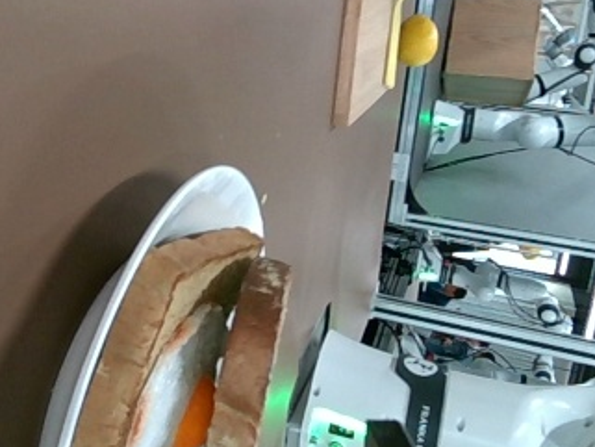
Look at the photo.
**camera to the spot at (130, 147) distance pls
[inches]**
11.3in.

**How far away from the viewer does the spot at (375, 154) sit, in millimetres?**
1116mm.

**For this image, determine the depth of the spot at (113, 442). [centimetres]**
26.0cm.

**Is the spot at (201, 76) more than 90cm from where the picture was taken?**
No.

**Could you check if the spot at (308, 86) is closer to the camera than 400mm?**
No.

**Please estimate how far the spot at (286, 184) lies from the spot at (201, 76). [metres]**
0.229m.

